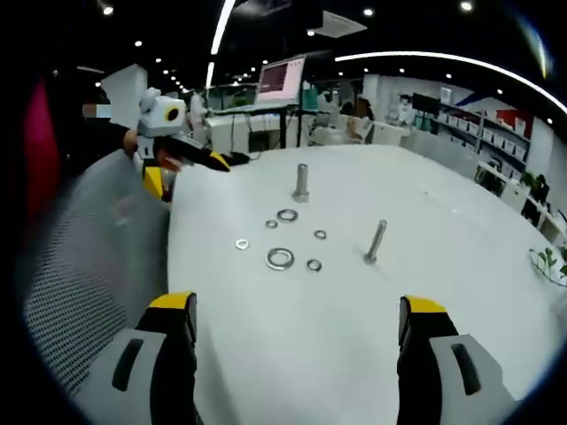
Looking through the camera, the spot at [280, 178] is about 0.44 metres away.
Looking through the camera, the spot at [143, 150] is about 0.19 metres away.
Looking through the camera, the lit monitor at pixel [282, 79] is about 0.71 metres away.
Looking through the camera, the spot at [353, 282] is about 0.20 metres away.
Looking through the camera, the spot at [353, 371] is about 0.11 metres away.
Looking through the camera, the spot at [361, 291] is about 0.19 metres away.
